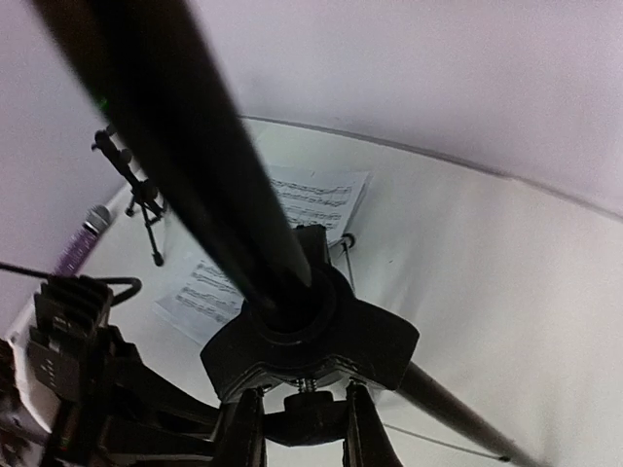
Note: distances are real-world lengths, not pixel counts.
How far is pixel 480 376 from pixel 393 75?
0.410 meters

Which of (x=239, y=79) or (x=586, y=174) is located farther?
(x=239, y=79)

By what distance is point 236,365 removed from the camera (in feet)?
0.319

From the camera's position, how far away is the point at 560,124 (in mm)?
332

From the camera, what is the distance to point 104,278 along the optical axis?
1.662 feet

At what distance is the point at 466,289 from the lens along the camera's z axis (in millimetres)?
351

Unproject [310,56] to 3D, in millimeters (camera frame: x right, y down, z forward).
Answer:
(8, -291, 497)

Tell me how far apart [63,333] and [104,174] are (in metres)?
0.666

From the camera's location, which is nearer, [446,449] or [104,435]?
[104,435]

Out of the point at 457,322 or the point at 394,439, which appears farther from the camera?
the point at 457,322

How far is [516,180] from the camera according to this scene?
1.379ft

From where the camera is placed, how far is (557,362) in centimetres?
26.9

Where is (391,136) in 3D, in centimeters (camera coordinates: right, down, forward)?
(14.7, -16.5, 53.6)

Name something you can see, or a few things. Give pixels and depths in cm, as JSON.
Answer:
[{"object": "black knob", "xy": [307, 421], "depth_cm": 7.9}]

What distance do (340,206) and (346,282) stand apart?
0.372 m

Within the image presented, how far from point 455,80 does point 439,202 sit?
0.562ft

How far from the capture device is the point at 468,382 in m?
0.291

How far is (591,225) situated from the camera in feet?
1.123
